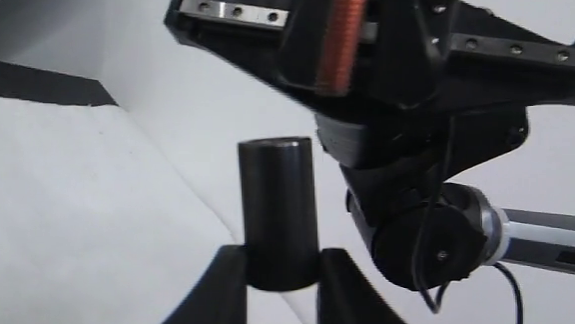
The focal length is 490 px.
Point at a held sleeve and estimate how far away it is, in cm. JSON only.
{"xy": [277, 208], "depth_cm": 11.0}
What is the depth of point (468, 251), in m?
0.259
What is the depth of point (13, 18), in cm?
84.0
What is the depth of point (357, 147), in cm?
22.7
